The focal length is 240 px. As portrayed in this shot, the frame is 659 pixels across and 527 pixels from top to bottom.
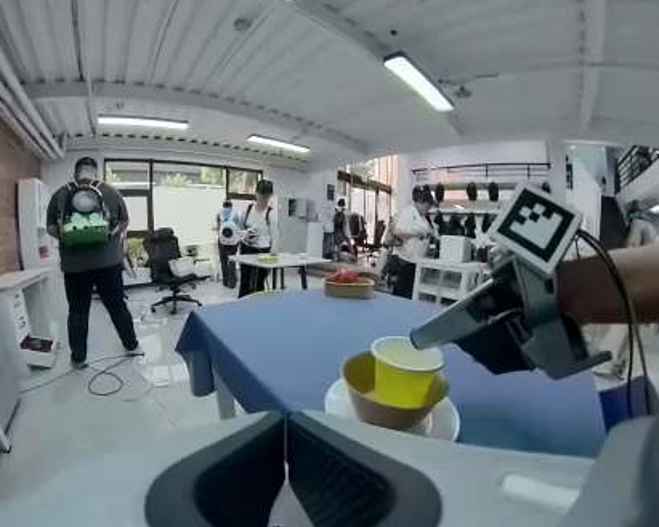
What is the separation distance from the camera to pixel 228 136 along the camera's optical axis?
166.83 inches

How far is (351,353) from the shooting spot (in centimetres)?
39.8

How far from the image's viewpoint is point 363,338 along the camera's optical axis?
1.522ft

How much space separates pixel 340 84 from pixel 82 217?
3131 millimetres

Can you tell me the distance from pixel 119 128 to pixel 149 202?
1.506m

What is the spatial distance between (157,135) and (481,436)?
5.363 meters

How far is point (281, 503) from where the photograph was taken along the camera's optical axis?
2.152 feet

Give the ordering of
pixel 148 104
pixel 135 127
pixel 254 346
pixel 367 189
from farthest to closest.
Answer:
pixel 367 189
pixel 135 127
pixel 148 104
pixel 254 346

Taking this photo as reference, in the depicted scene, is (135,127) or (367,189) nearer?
(135,127)

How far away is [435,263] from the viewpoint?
2.456 m

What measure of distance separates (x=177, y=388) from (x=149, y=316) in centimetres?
160.7

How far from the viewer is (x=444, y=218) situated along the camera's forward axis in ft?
11.979

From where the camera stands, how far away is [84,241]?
1.074 metres

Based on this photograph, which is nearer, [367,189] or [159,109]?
[159,109]

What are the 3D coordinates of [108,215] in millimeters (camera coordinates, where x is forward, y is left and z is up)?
(1247, 1486, 384)

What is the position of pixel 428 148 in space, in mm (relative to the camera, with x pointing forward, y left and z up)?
(4277, -1846, 2114)

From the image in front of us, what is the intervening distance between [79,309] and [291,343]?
6.351 ft

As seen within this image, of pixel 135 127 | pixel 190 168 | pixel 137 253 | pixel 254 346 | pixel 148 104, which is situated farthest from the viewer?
pixel 190 168

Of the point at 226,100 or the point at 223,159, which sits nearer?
the point at 226,100

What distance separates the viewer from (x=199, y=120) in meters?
3.393

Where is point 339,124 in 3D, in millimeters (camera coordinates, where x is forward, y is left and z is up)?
(4059, -225, 2439)

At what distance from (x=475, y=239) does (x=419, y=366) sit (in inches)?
145.96

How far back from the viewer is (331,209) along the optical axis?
632.3 cm
